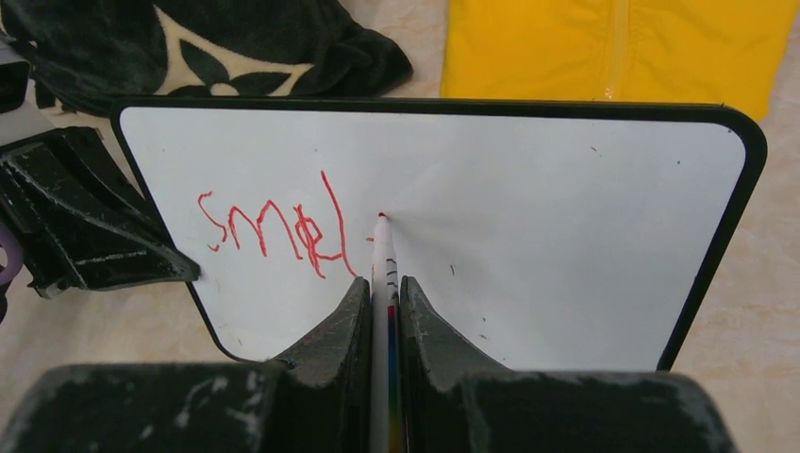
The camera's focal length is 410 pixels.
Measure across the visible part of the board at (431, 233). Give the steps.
True size: about 29.5 cm
Endpoints: (166, 228), (728, 240)
Size in pixels = sqrt((728 - 166)^2 + (240 - 228)^2) = 562 px
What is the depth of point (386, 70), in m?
0.410
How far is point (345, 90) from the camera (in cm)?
41.2
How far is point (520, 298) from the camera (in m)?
0.203
